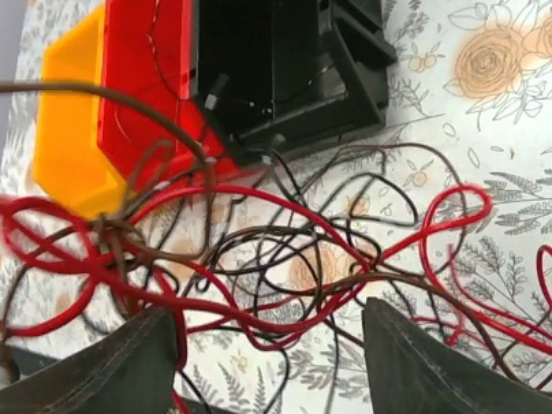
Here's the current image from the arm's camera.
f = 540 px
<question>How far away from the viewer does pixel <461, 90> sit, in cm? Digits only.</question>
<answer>32.5</answer>
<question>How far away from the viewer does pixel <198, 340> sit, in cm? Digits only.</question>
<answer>43.7</answer>
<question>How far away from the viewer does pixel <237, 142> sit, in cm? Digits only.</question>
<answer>38.1</answer>
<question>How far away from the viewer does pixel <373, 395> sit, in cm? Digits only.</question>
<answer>13.1</answer>
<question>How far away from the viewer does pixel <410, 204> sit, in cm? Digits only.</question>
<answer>33.2</answer>
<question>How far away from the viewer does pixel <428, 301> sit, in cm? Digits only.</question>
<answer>31.1</answer>
